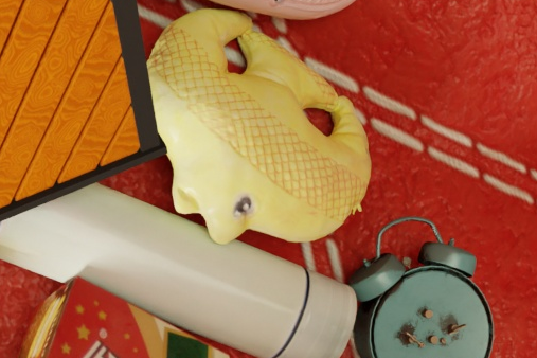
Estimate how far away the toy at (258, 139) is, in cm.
61.0
